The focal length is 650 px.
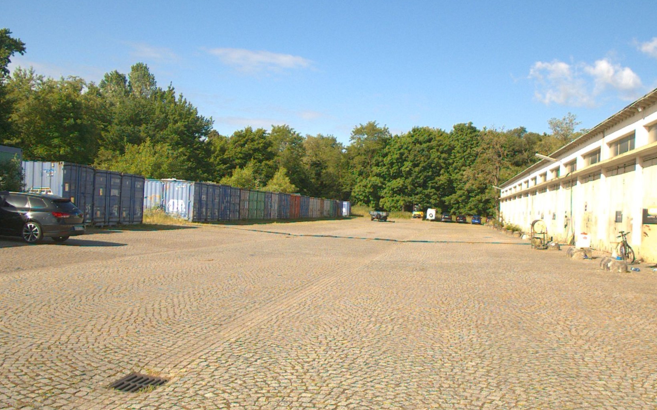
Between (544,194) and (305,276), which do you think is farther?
(544,194)

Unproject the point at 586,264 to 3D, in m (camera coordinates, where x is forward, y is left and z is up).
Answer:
(20.76, -8.29, -1.84)

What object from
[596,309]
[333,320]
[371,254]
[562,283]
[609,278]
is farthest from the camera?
[371,254]

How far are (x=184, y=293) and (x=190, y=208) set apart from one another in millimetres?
31557

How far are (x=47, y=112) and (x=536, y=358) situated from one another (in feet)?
207

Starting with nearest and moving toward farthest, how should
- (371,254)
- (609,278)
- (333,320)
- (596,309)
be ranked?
(333,320), (596,309), (609,278), (371,254)

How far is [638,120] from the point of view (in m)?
24.6

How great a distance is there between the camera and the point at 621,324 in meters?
9.35

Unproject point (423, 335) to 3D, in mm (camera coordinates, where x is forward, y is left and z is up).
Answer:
(8266, -1211, -1591)

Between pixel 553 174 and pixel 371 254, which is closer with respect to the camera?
pixel 371 254

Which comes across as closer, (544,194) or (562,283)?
(562,283)

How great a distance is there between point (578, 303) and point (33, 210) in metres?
15.5

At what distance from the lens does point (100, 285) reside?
38.2 feet

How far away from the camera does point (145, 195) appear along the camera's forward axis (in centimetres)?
4246

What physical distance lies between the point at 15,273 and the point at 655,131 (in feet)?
70.2

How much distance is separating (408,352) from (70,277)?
7979 millimetres

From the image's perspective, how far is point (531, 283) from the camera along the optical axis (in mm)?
14623

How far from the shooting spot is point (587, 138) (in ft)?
111

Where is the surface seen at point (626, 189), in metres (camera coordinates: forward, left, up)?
(26.46, -12.21, 0.59)

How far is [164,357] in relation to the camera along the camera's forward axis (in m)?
6.92

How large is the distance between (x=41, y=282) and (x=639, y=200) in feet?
68.8

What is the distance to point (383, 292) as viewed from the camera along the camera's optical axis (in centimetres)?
1258

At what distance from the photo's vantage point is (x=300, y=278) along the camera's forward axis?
1460 cm
